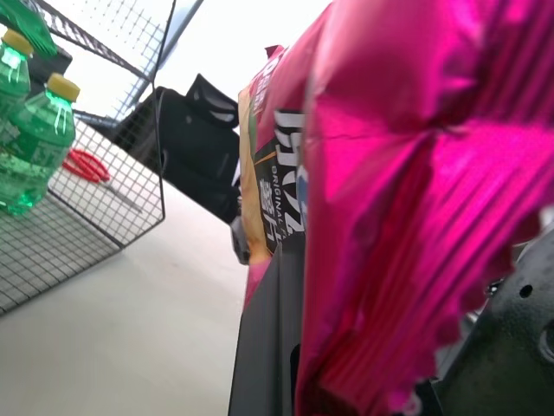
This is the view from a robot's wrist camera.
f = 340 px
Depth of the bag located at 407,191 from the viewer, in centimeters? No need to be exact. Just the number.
6
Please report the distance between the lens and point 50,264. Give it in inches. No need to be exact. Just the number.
14
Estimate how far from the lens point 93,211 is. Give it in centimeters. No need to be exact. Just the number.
49
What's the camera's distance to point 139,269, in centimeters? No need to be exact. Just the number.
45
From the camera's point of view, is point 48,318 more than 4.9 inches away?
Yes
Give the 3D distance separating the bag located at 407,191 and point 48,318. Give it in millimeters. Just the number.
341
